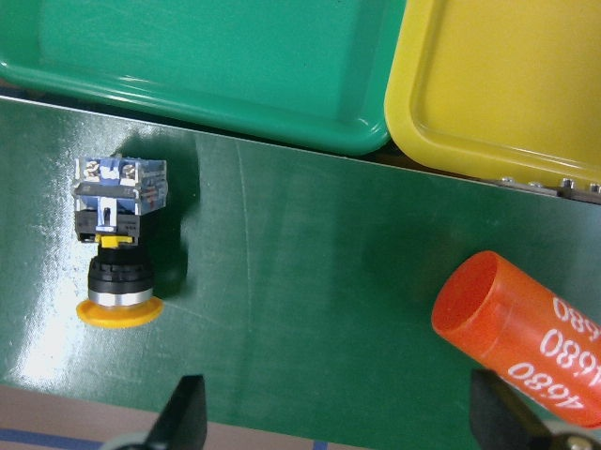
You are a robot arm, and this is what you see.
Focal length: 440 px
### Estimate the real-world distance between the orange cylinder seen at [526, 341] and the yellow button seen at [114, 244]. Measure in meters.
It comes to 0.181 m.

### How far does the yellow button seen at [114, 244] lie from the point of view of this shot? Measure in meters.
Looks like 0.191 m.

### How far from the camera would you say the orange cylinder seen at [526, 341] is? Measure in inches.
It's 7.2 in away.

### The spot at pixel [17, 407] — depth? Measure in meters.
It's about 0.309 m away.

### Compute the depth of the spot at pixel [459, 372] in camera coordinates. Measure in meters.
I'd say 0.225 m.

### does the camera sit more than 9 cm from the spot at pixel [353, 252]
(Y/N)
Y

